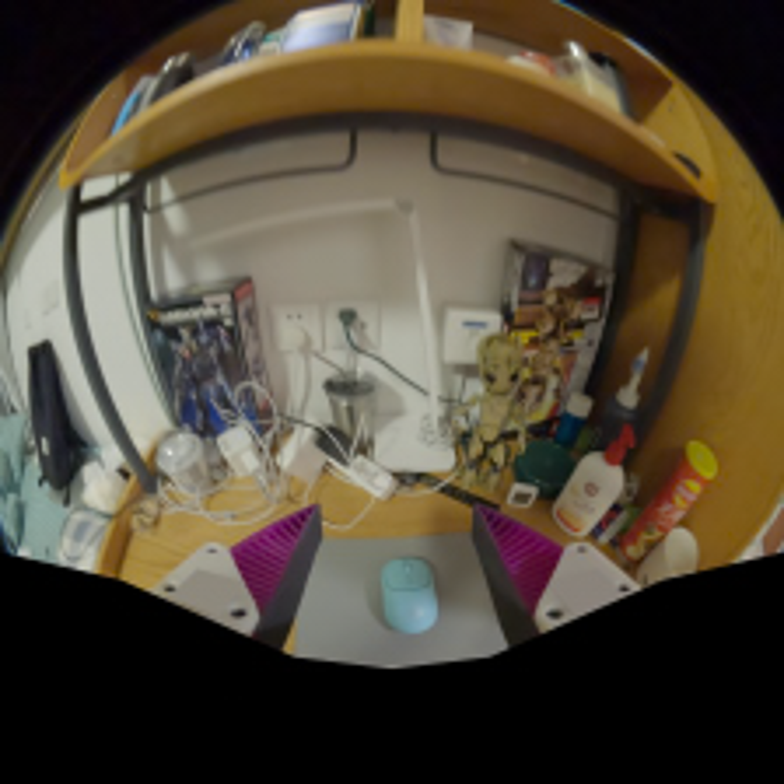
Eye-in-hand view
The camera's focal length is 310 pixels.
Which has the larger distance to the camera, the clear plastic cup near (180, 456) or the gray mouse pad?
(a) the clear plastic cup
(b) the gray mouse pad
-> a
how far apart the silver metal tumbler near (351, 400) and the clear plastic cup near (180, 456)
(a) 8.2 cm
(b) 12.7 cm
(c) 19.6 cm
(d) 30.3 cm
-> d
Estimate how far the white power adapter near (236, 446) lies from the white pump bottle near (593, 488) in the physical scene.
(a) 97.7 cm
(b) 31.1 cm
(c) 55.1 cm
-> c
